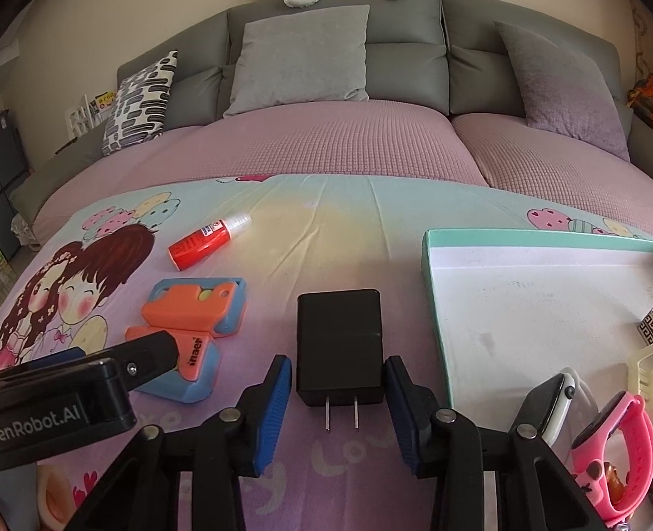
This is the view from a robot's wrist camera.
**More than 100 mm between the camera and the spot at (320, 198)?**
yes

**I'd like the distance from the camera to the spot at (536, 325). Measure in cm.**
13.0 cm

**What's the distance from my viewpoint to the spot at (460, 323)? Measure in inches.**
5.6 in

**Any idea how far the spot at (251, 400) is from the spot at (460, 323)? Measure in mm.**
117 mm

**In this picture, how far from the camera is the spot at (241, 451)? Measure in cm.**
6.3 cm

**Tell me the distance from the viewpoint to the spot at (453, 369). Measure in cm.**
12.3 cm

